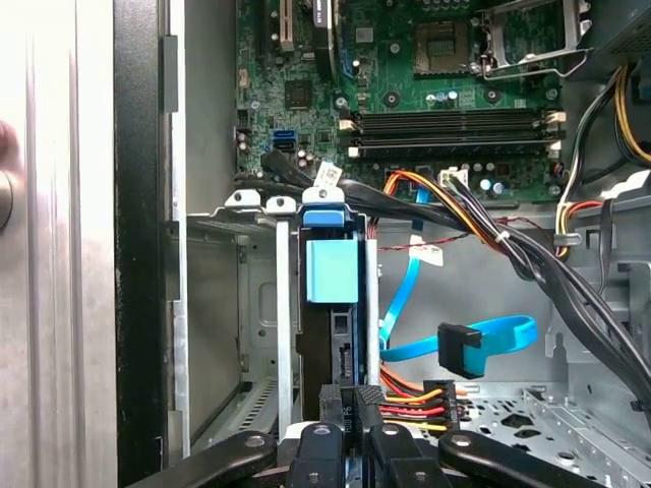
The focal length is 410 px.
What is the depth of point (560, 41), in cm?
28.1
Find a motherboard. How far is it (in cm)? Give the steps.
Position in the image: (373, 86)
Endpoints: (237, 102), (559, 102)
Size in the image = 559 − 237 = 322 px
True size ≈ 24.3 cm
Depth = focal length × true size / size in the image = 410 × 24.3 / 322 = 30.9 cm
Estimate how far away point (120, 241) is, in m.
0.157
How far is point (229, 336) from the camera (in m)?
0.294
